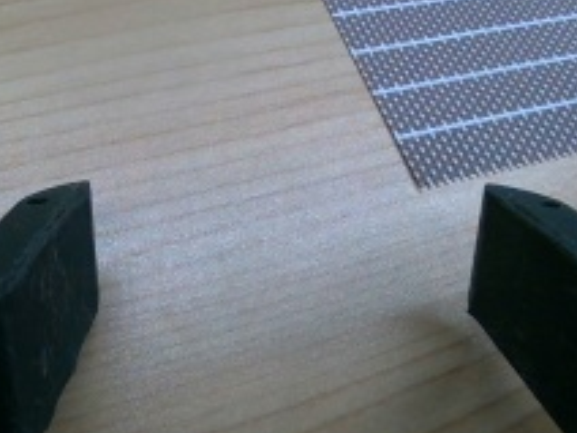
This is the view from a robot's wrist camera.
How far is the spot at (44, 83) from where the picture was taken (mm)? Leave out the unit.
Answer: 124
Need to know if the spot at (132, 363) is further from the camera than the spot at (349, 74). Answer yes or no.
Answer: No
Can you tell how far the spot at (325, 80) is from the camera (mm)? Leave out the unit.
Answer: 137
Please determine whether the spot at (526, 319) is closer to the camera than the spot at (409, 61). Answer yes or no.
Answer: Yes
please estimate depth for the spot at (374, 428)
Give it in mm. Leave out the unit.
Answer: 103
